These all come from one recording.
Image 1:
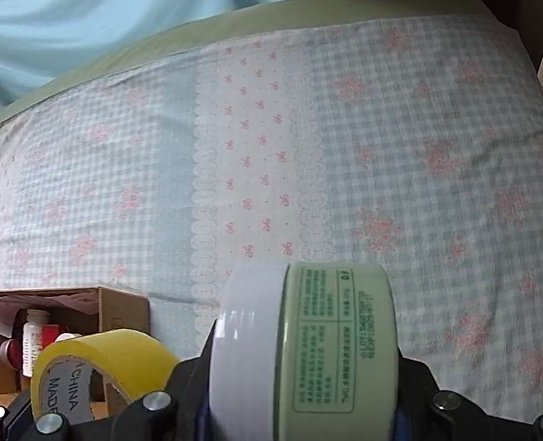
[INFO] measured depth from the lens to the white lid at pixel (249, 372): 8 cm
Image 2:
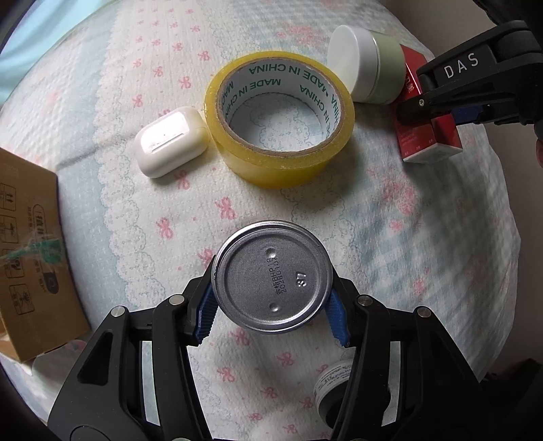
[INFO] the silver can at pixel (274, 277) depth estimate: 9 cm
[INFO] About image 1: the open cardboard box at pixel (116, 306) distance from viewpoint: 40 cm
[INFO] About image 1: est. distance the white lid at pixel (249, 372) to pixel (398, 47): 53 cm
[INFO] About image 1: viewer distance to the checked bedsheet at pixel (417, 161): 42 cm
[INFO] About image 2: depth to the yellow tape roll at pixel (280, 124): 15 cm
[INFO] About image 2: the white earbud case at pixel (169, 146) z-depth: 13 cm
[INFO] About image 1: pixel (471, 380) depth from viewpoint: 33 cm
